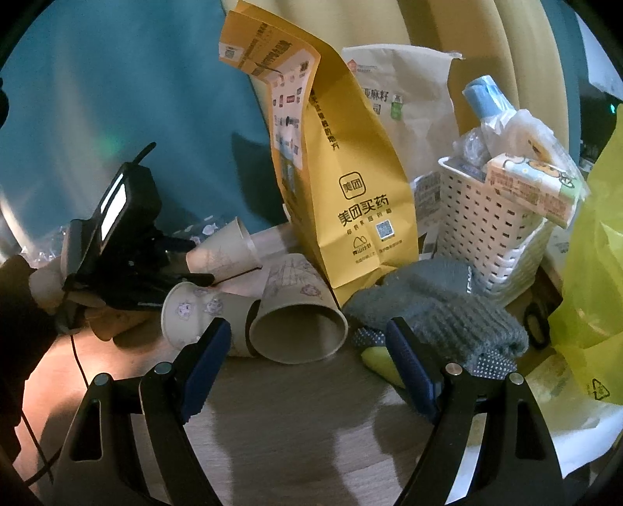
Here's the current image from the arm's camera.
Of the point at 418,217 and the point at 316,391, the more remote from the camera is the point at 418,217.
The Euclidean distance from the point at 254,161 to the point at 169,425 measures 36 centimeters.
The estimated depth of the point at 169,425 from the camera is 5 centimeters.
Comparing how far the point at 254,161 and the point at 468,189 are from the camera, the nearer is the point at 468,189.
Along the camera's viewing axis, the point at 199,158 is 31 centimeters out.
